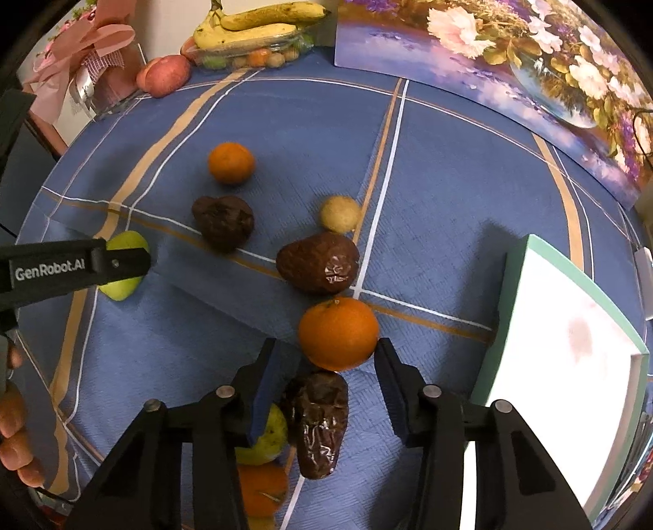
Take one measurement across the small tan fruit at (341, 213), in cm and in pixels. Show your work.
True size ≈ 2.5 cm
Opposite edges: (319, 210), (360, 217)
Size in the image = √((360 − 319)² + (217 − 210)²) = 42 px
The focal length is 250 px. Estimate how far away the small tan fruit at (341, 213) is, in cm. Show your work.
Distance from the camera = focal length × true size ÷ size in the image = 250 × 2.5 ÷ 42 = 14.9 cm
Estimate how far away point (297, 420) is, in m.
0.097
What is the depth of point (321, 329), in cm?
9.9
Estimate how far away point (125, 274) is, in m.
0.116
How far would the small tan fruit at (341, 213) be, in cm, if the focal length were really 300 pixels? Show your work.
Distance from the camera = focal length × true size ÷ size in the image = 300 × 2.5 ÷ 42 = 17.9 cm
